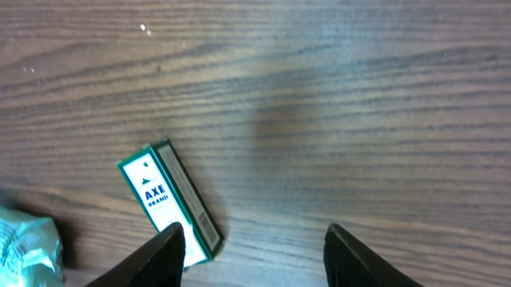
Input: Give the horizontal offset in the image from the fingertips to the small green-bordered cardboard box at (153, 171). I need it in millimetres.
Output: 67 millimetres to the left.
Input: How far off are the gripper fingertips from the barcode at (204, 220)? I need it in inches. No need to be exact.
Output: 4 inches.
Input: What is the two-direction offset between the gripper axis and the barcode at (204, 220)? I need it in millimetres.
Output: 36 millimetres to the left, then 62 millimetres down.
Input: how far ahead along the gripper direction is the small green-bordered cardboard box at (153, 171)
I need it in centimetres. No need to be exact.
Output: 8 centimetres.
